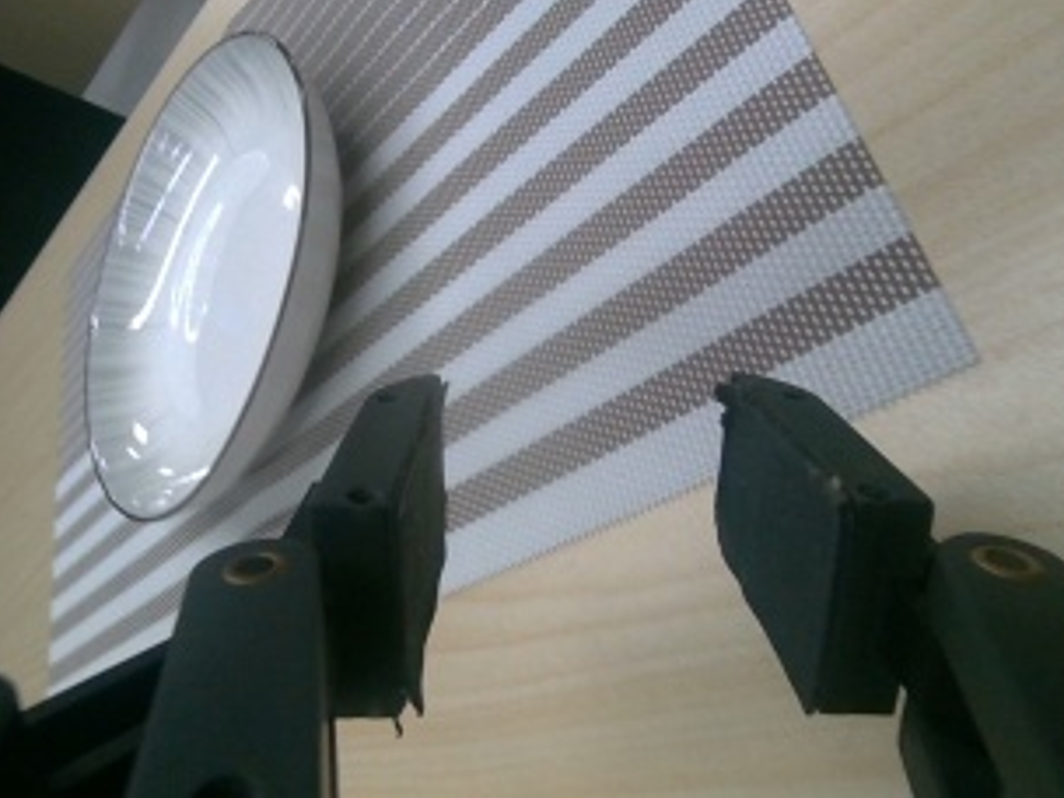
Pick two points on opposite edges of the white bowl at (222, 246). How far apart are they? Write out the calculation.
Real span ≈ 17.3 cm
Edges: (138, 514), (289, 59)
Span in the image = √((289 - 138)² + (514 - 59)²) = 479 px
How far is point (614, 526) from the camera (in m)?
0.169
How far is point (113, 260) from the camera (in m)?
0.342
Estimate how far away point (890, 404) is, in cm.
13.3
